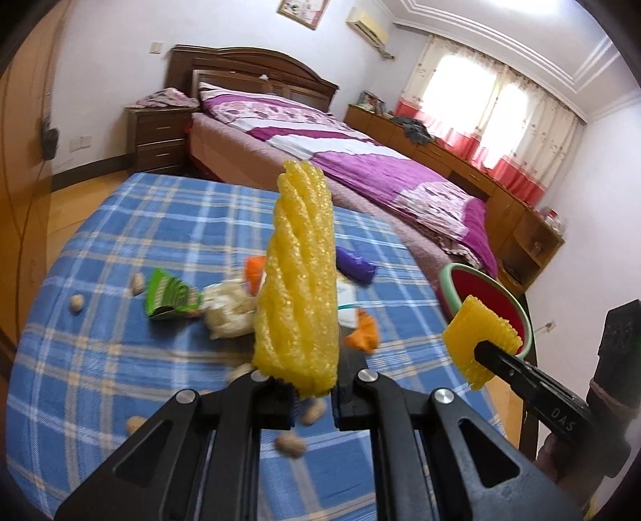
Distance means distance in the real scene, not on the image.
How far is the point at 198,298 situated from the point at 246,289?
54 mm

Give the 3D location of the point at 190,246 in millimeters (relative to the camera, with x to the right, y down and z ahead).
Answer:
(-162, -24, 284)

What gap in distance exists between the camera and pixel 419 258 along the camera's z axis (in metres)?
0.790

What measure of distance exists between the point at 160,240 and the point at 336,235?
0.283 metres

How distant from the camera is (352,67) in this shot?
2491 mm

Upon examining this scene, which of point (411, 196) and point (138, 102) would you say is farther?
point (138, 102)

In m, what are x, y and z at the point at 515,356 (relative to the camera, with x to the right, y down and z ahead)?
(0.148, 0.068, 0.131)

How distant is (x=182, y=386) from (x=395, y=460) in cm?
18.3

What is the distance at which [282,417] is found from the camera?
65 millimetres

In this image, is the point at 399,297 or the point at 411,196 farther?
the point at 411,196

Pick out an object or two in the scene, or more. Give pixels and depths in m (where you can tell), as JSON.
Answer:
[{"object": "checked table", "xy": [120, 225], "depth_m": 0.259}, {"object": "bed", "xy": [361, 152]}, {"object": "window", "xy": [501, 112]}]

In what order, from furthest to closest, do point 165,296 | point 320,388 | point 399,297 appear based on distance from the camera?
point 399,297, point 165,296, point 320,388

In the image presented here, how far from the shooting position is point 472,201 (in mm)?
1515

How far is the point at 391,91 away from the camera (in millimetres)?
2896

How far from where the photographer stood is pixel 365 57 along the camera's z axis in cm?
247.5

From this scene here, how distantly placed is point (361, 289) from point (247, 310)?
0.599ft

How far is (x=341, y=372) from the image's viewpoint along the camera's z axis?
3.26 inches

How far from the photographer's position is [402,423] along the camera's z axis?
55 mm
